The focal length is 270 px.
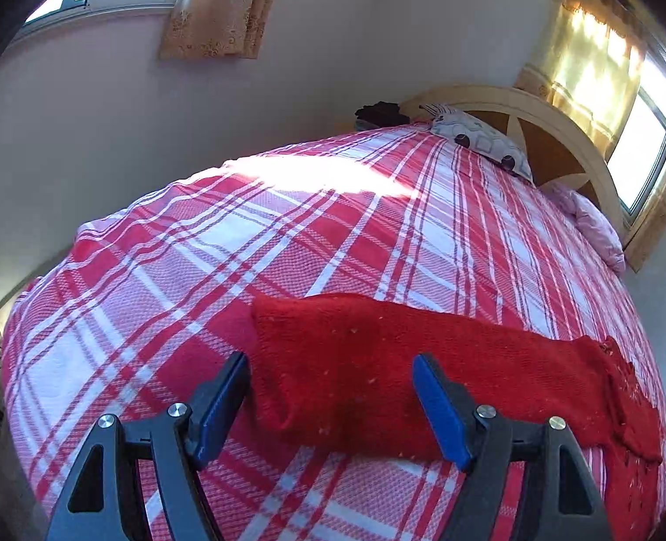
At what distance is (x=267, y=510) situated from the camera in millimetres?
78

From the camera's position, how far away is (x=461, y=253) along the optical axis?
28.3 centimetres

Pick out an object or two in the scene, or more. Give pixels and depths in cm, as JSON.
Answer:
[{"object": "outstretched sleeve", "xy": [378, 373], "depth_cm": 12.8}]

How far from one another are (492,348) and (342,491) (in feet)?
0.517

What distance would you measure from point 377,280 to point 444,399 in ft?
0.431

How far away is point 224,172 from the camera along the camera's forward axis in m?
0.291

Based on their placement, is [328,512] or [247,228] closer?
[328,512]

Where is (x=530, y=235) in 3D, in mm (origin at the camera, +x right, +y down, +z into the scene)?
(422, -82, 462)

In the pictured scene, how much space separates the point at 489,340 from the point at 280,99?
146.7 cm

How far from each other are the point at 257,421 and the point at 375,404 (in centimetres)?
5.6

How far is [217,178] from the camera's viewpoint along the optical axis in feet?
0.899

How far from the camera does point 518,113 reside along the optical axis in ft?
3.741

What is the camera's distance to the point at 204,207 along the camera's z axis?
0.220m

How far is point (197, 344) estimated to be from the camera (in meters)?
0.120

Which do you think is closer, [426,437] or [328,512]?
[328,512]

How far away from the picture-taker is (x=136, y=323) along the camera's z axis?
0.375ft

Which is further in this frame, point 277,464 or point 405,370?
point 405,370

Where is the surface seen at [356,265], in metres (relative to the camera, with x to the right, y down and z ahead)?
(0.018, -0.004, 0.210)
